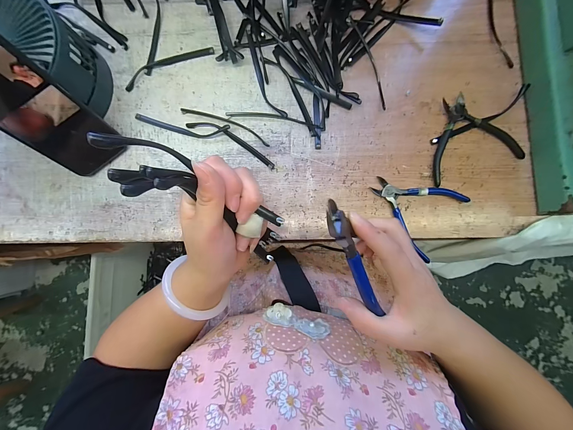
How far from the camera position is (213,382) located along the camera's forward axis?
0.681ft

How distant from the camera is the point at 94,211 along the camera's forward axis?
36.2cm

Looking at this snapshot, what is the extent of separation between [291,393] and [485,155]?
37.8 cm

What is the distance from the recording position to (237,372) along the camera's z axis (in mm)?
211

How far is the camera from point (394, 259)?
0.182 m

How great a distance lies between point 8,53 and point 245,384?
0.378m

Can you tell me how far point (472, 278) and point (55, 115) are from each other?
1.326m

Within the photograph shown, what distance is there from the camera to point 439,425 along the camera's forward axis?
0.198 metres

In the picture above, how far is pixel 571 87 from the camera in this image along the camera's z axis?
0.313m

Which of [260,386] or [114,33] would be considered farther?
[114,33]

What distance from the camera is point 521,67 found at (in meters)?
0.357

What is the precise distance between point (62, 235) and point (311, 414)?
393 millimetres

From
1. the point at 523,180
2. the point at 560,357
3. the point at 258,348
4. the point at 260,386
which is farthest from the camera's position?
the point at 560,357

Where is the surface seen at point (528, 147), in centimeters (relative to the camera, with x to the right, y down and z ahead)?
(32.9, -9.2, 34.7)

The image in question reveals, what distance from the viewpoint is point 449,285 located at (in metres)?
1.053

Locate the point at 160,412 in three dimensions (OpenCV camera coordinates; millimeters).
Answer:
(-91, 142, 184)

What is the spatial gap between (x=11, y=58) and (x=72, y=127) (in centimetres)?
7.9

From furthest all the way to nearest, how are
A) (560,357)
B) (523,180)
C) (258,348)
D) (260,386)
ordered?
(560,357) > (523,180) > (258,348) > (260,386)

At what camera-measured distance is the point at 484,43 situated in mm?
360

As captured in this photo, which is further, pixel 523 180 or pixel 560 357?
pixel 560 357

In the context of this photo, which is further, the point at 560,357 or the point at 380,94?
the point at 560,357

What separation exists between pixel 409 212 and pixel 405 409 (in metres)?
0.227

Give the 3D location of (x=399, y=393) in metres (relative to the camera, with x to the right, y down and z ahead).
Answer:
(0.095, 0.149, 0.214)
